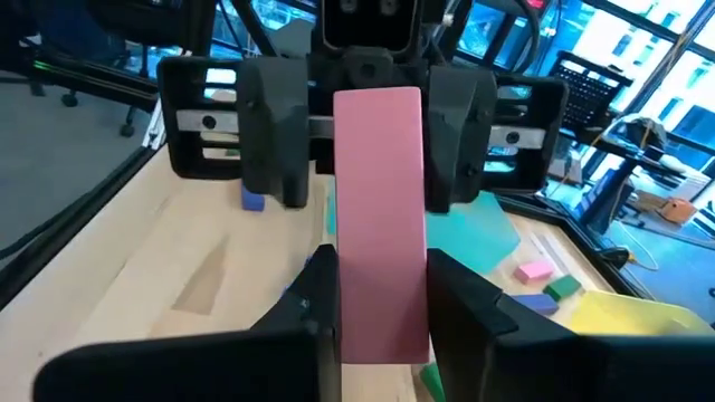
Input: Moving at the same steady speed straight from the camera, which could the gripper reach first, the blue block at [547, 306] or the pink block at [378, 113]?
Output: the pink block
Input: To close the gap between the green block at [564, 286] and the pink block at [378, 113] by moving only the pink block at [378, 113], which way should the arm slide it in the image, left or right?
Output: right
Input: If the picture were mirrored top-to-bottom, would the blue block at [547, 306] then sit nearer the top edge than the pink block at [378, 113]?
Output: yes
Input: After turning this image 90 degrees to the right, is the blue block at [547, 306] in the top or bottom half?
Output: bottom
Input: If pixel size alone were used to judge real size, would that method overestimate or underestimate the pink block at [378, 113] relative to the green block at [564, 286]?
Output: overestimate
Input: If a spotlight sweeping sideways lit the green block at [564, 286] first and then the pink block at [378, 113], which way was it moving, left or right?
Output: left
